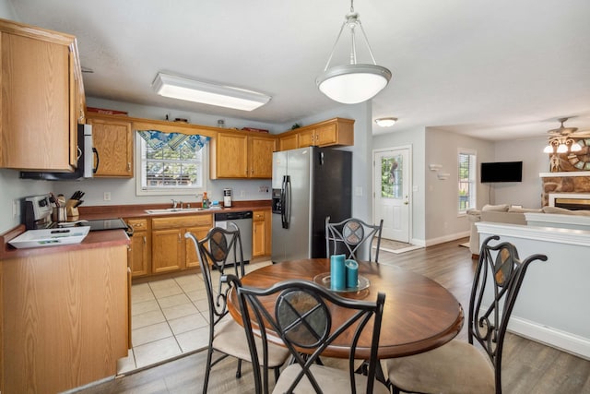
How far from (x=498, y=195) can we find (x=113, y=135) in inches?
359

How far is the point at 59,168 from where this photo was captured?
1701 mm

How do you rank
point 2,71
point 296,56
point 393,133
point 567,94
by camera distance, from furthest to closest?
point 393,133, point 567,94, point 296,56, point 2,71

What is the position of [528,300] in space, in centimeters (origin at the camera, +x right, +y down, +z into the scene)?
(205, 91, 248)

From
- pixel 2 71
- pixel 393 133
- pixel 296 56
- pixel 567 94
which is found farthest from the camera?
pixel 393 133

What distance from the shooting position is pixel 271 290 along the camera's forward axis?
83cm

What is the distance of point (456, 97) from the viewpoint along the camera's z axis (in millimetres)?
3836

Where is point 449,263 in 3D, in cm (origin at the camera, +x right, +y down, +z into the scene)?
(249, 107, 457)

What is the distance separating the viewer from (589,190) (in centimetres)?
648

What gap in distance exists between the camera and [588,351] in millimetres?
2129

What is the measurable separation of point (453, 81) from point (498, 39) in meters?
0.97

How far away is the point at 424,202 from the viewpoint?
228 inches

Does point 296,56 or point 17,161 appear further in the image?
point 296,56

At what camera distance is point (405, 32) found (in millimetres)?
2184

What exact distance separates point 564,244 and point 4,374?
3.88m

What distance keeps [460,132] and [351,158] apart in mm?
3880

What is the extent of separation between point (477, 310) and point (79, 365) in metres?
2.40

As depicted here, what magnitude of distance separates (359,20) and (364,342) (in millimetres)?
1966

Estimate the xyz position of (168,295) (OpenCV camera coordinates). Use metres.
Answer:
(-1.47, 1.15, 3.29)

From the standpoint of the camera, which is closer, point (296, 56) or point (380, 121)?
point (296, 56)

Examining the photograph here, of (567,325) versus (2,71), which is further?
(567,325)

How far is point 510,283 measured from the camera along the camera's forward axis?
1.26 meters

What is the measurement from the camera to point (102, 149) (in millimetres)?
3650
